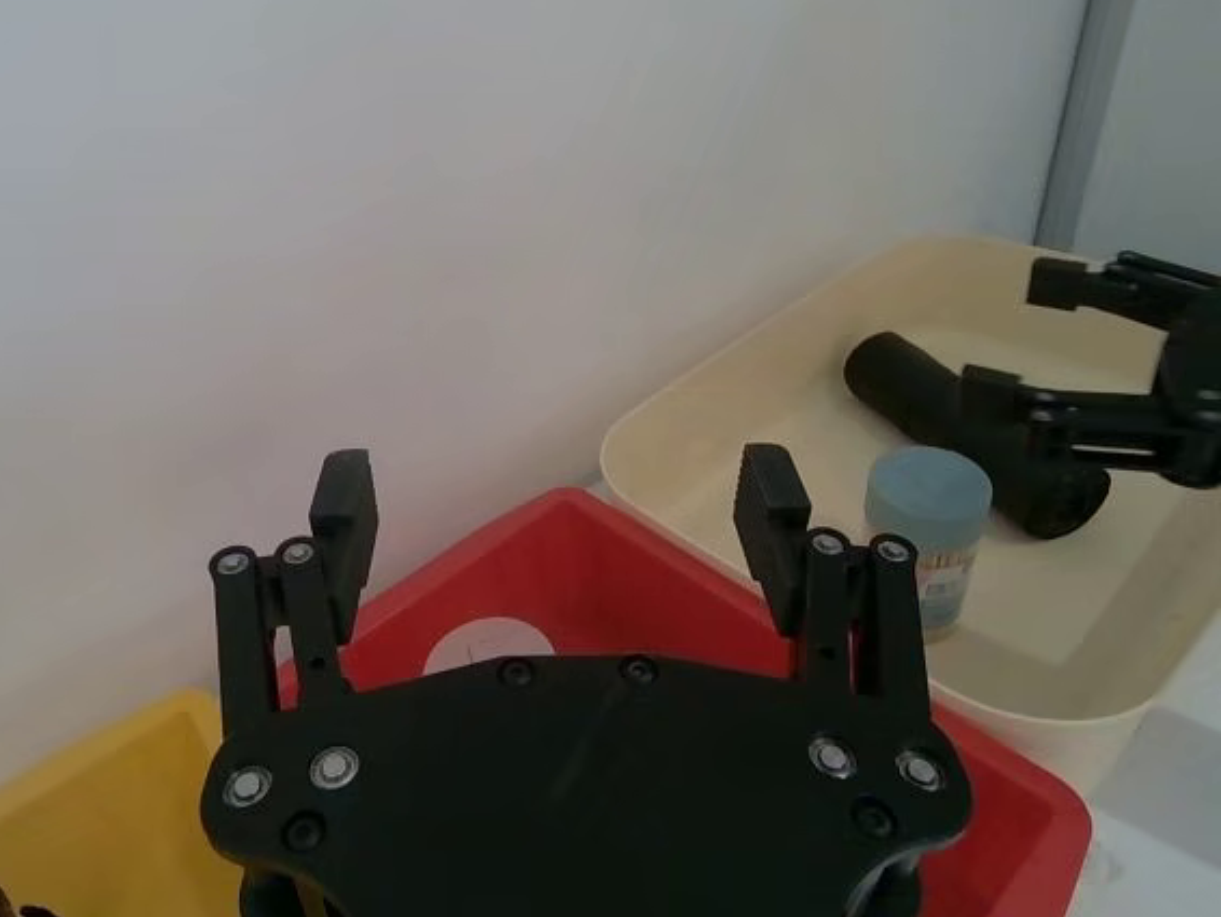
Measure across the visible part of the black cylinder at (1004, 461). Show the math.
Physical span ≈ 17.5 cm
Edge pixels: (848, 358), (1089, 517)
Apparent span = √((1089 - 848)² + (517 - 358)²) = 289 px
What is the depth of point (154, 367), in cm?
32.9
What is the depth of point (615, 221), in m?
0.442
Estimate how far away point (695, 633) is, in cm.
36.8
